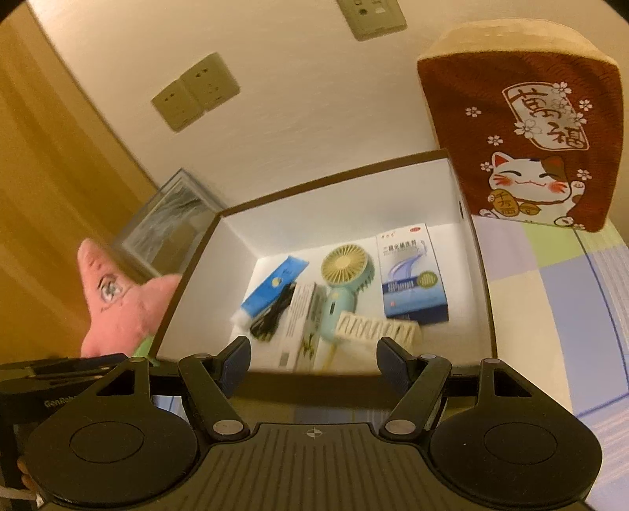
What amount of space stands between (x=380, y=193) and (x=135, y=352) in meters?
0.408

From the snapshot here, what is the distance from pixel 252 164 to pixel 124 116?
30.9cm

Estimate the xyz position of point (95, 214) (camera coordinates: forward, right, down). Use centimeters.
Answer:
(43.7, -41.1, -10.8)

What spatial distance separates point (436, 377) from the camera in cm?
7.8

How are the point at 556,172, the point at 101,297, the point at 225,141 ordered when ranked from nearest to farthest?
the point at 556,172 → the point at 101,297 → the point at 225,141

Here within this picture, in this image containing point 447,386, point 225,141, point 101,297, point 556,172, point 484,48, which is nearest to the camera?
point 447,386

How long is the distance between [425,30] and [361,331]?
43.9 centimetres

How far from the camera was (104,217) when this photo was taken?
456 millimetres

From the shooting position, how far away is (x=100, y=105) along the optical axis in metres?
0.429

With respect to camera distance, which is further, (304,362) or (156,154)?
(156,154)

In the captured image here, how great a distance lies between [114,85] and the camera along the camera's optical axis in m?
0.397

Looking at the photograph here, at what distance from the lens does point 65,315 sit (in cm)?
35.4

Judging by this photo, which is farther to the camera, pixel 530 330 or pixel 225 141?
pixel 225 141

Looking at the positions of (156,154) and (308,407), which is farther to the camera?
(156,154)

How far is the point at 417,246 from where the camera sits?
316 millimetres

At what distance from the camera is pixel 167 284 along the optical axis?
17.54 inches

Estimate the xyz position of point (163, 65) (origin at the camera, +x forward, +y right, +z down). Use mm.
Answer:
(379, -269, -371)

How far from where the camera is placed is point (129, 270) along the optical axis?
0.479 metres

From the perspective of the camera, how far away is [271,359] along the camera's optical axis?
35.9 cm

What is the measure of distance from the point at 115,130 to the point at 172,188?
209 mm

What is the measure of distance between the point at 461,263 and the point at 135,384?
0.345 metres

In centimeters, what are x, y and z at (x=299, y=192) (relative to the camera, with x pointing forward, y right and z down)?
(37.3, -1.8, -10.4)

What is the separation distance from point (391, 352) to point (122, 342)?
0.401m
